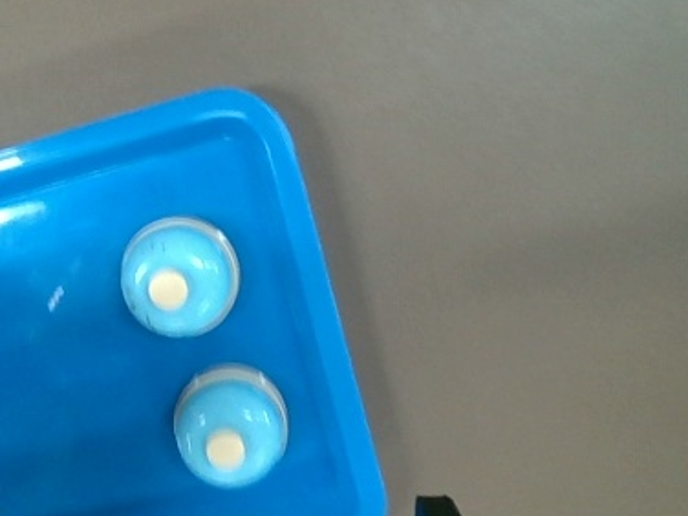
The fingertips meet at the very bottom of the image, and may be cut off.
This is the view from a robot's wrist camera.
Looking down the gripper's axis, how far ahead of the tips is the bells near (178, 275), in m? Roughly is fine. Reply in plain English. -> The approach depth from the fingertips to the bells near (178, 275) is about 0.19 metres.
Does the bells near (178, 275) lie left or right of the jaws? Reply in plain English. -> To center on the bells near (178, 275), the arm must translate left.
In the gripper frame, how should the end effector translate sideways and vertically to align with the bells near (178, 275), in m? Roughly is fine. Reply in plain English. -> To center the bells near (178, 275) on the tool axis, the gripper moves 0.02 metres left and 0.03 metres up.
